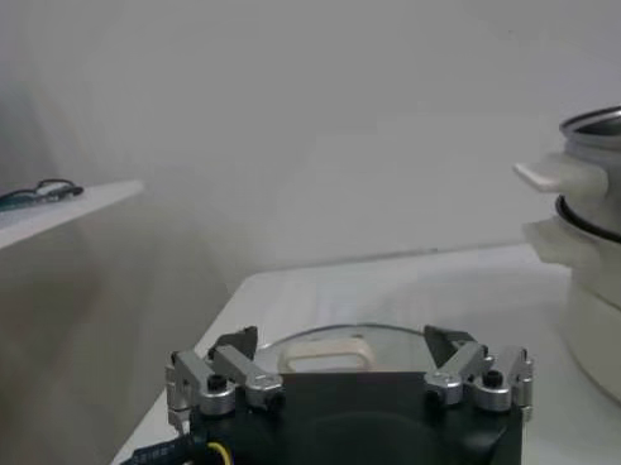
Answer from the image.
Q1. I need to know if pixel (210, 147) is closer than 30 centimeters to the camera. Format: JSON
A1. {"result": false}

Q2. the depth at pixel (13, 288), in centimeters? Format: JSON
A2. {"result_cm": 87.7}

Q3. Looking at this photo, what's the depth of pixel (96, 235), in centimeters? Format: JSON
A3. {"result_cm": 80.6}

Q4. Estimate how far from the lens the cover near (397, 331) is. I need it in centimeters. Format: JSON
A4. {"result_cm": 48.9}

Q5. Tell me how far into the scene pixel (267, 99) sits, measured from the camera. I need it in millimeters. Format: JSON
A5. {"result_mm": 677}

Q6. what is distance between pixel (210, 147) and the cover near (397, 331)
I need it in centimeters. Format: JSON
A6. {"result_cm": 44.3}

